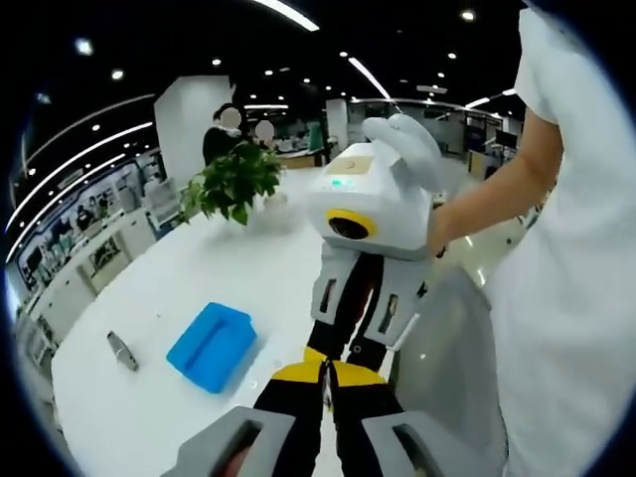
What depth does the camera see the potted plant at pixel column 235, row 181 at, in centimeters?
57.2 centimeters
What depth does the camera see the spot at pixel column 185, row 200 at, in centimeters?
60.5 centimeters
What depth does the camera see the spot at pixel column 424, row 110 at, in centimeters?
419.5 centimeters
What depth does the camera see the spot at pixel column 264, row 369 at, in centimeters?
31.9 centimeters
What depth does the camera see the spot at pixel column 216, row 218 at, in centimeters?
95.3 centimeters
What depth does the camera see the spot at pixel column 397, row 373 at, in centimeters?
30.2 centimeters
